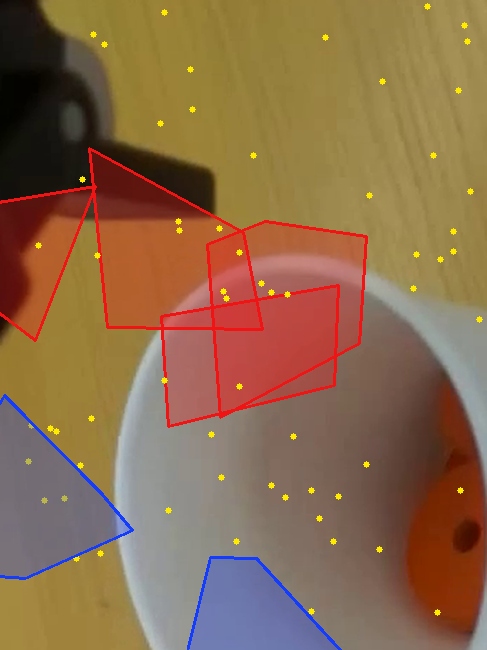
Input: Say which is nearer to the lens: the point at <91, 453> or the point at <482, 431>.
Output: The point at <482, 431>.
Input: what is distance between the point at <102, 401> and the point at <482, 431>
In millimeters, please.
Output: 238 millimetres.
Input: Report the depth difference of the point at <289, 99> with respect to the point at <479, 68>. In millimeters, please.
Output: 44 millimetres.
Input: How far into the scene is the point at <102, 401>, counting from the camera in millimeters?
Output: 368 millimetres.
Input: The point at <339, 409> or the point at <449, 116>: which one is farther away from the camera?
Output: The point at <449, 116>.
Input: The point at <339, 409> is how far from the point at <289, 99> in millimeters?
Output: 118 millimetres.
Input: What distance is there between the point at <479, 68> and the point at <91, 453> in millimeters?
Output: 191 millimetres.
